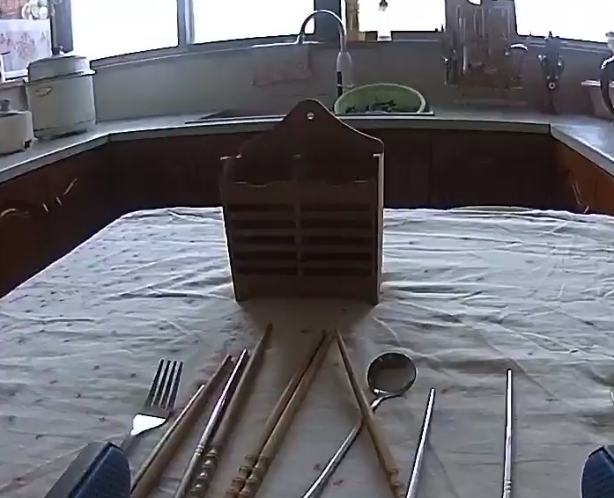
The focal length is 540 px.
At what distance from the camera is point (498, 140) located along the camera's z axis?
4.933ft

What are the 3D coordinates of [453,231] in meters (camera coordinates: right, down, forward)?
(0.191, -0.024, 0.694)

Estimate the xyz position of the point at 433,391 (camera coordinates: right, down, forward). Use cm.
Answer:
(8.8, 10.0, 36.3)

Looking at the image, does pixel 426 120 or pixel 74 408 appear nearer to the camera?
pixel 74 408

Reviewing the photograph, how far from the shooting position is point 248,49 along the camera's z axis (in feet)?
7.008

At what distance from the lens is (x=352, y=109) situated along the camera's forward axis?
1.879 m

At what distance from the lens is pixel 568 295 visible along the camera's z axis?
19.42 inches

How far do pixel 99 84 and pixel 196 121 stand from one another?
883 millimetres

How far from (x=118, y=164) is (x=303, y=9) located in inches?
42.36

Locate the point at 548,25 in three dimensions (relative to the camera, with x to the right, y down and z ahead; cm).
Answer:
(99.3, -96.5, 199.5)

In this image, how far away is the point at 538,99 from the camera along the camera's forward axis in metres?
1.784

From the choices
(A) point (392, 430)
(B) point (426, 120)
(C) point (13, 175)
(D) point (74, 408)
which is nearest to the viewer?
(A) point (392, 430)

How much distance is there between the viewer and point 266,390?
382 mm

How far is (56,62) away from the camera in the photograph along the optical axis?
5.834 ft

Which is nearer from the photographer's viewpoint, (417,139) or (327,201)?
(327,201)

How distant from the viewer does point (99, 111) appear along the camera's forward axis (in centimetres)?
238.6

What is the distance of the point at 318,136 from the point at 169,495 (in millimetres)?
366

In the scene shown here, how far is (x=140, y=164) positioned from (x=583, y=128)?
140.2 centimetres

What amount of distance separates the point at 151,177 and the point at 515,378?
1609mm

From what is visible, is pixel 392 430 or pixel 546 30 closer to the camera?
pixel 392 430

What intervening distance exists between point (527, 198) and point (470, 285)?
113.1cm

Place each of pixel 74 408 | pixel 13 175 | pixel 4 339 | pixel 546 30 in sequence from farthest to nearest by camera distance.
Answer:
1. pixel 546 30
2. pixel 13 175
3. pixel 4 339
4. pixel 74 408

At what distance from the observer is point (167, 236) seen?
743 mm
